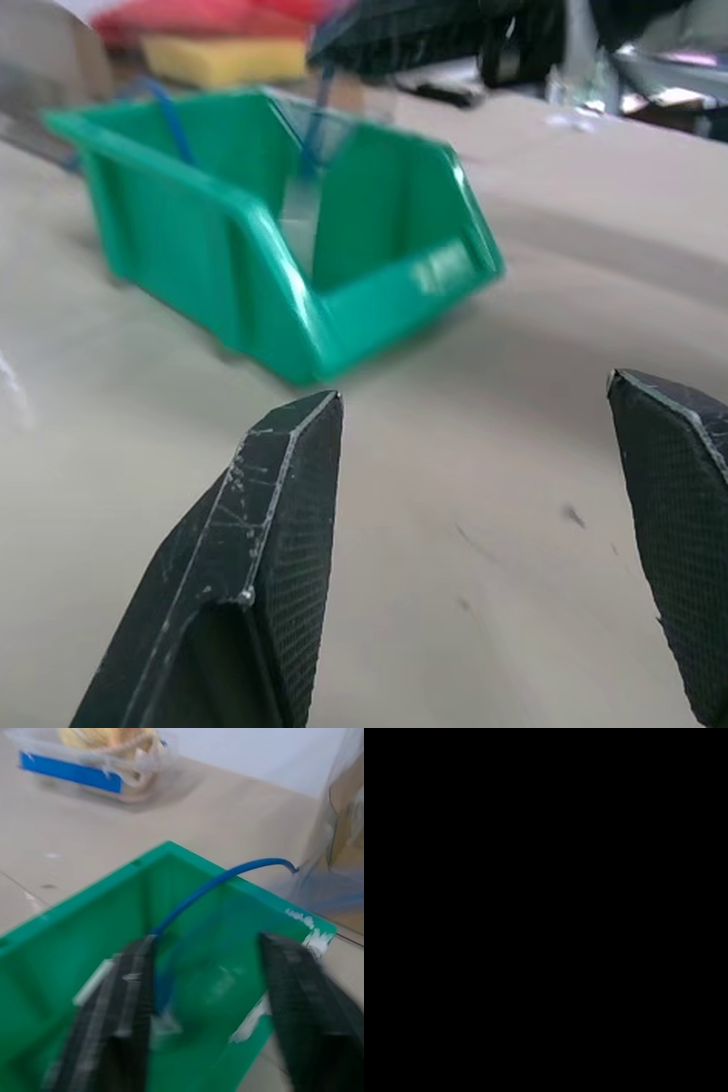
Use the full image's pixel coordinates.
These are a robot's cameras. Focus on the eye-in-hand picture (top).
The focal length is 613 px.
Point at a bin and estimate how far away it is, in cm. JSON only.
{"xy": [267, 247], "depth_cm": 21.3}
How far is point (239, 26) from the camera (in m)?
0.45
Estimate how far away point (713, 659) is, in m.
0.07
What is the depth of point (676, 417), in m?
0.08
